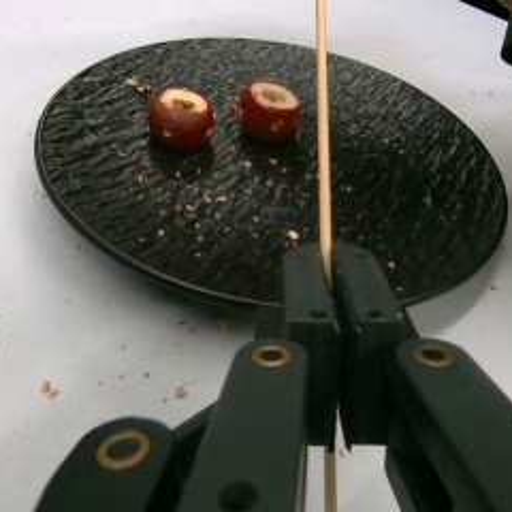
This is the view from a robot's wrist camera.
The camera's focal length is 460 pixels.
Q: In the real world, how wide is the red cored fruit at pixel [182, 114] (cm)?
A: ~2.9cm
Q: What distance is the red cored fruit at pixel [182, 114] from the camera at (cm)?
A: ~20.4cm
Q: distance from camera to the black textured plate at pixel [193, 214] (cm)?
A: ~18.2cm
